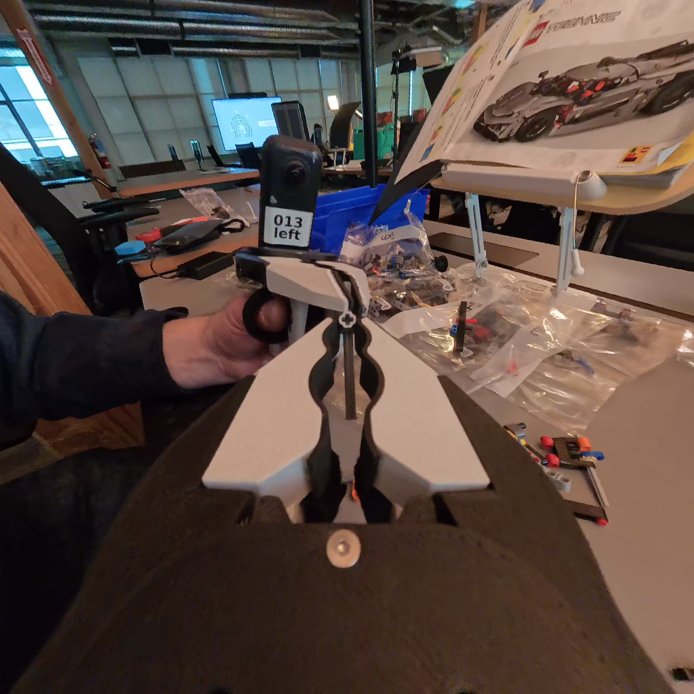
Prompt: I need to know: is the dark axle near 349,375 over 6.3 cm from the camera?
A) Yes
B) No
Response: A) Yes

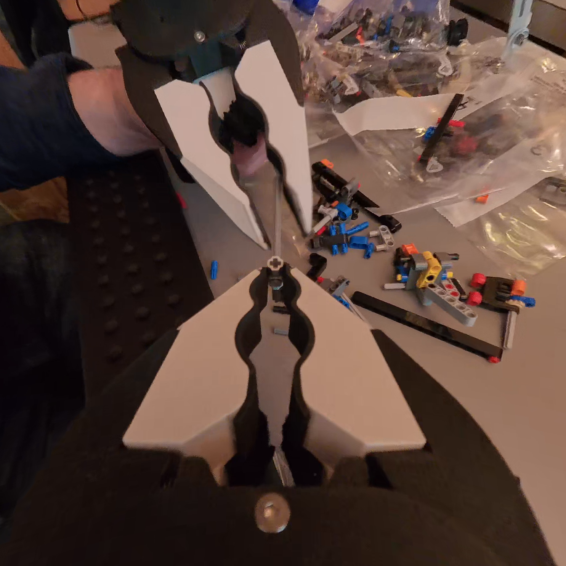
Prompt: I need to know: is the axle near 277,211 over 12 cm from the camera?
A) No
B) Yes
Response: B) Yes

